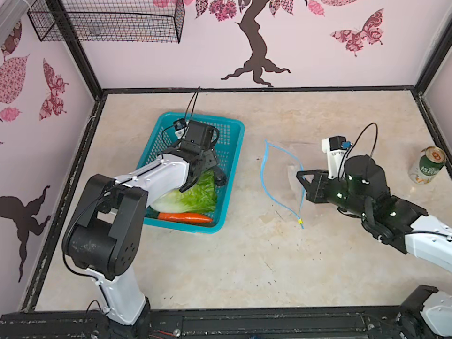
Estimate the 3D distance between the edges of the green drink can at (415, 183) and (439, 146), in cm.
12.3
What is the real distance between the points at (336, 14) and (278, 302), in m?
0.83
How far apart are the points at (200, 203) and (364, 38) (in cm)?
76.0
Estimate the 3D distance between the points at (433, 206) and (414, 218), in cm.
45.0
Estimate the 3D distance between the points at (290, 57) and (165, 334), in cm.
88.9
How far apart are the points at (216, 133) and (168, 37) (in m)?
0.29
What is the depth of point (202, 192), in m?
0.88
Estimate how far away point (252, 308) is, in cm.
79.3
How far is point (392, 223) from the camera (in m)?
0.59
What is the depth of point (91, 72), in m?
1.19
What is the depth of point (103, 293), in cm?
56.5
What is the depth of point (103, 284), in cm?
53.9
